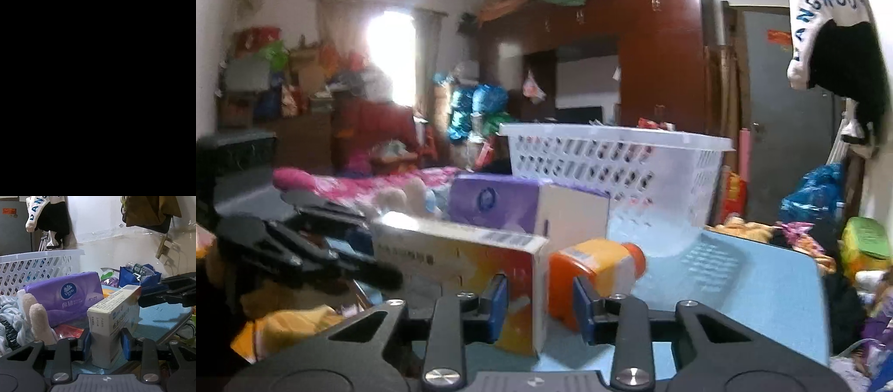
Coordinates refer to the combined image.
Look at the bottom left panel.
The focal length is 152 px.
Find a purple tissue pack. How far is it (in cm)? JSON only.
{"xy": [69, 295], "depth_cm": 21.4}
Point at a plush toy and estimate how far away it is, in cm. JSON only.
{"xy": [10, 327], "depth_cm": 13.7}
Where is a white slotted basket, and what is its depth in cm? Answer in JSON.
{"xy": [24, 272], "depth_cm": 28.4}
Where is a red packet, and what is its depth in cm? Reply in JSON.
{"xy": [69, 331], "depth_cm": 18.9}
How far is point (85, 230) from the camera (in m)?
1.264
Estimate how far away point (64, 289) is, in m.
0.210
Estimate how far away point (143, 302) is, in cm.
22.4
